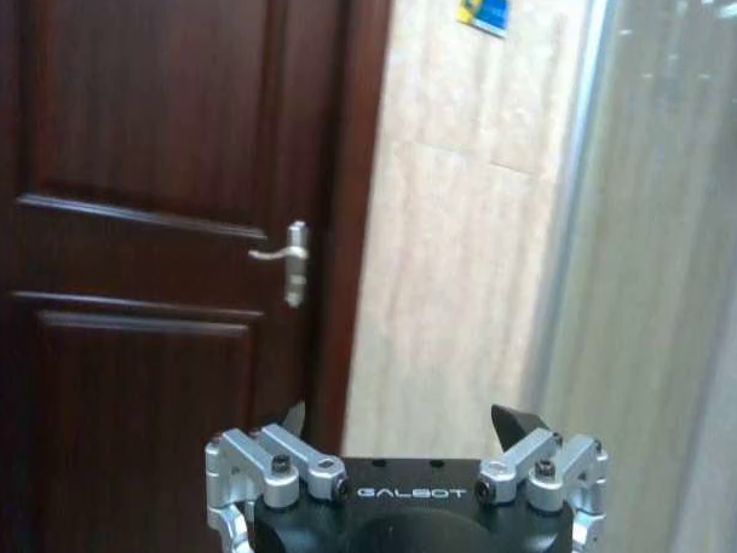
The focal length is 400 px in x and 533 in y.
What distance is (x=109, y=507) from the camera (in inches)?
34.87

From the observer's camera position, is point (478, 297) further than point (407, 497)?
Yes

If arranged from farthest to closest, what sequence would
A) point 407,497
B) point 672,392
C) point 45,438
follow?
point 45,438, point 672,392, point 407,497

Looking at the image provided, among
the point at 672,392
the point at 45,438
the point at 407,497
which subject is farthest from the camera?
the point at 45,438

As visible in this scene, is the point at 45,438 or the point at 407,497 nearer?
the point at 407,497

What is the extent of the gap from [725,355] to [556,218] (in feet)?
1.358

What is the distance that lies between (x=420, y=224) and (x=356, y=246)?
161 mm

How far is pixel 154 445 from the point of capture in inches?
35.13

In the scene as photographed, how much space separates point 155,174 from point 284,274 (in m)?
0.302

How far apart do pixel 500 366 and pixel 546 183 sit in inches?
14.37

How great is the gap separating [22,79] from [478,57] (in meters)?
0.890

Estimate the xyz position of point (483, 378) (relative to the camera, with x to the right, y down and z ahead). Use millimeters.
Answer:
(295, 194, 1000)

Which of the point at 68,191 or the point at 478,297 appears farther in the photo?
the point at 478,297

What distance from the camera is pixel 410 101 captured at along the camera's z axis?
851 millimetres

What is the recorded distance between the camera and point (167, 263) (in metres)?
0.845

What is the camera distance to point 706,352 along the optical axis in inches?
26.77

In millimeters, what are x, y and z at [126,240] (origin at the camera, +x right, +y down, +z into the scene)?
(-492, -56, 816)

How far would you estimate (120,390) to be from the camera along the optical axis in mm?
856

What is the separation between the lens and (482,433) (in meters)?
1.021

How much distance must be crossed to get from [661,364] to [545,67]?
0.561 metres

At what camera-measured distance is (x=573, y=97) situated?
3.155ft

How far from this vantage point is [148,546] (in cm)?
92.2

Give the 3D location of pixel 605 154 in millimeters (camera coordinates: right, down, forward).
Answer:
(563, -218, 920)
